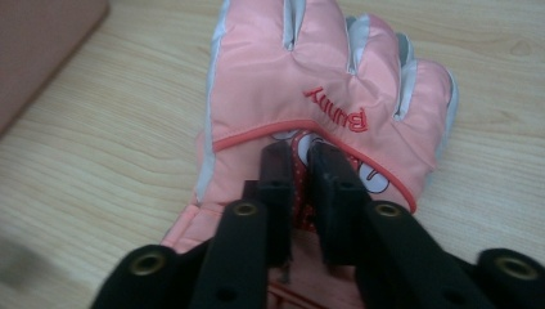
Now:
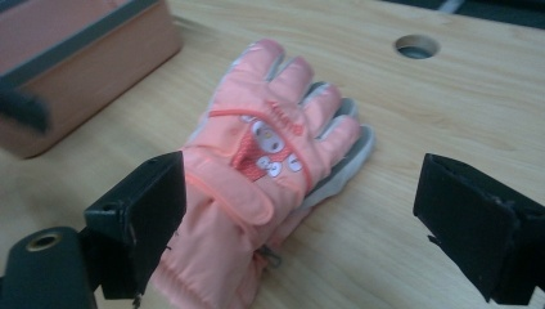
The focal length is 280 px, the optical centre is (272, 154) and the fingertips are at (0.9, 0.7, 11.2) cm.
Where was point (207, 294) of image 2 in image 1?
out of view
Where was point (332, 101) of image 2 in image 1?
[391, 42]
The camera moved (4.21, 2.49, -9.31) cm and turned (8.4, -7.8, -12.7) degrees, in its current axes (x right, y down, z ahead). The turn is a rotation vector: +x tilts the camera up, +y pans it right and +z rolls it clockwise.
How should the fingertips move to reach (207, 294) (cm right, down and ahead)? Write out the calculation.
Match in image 1: out of view, so can't triangulate
Estimated depth ≈ 14.5 cm
Right of the camera = (x - centre x) * depth / focal length = (207 - 272) * 14.5 / 280 = -3.4 cm
Down from the camera = (y - centre y) * depth / focal length = (294 - 154) * 14.5 / 280 = 7.2 cm
Offset = (right, down, depth) - fingertips = (-3.4, 7.2, 14.5) - (0.9, 0.7, 11.2) = (-4.3, 6.5, 3.3) cm
Between the fingers? no
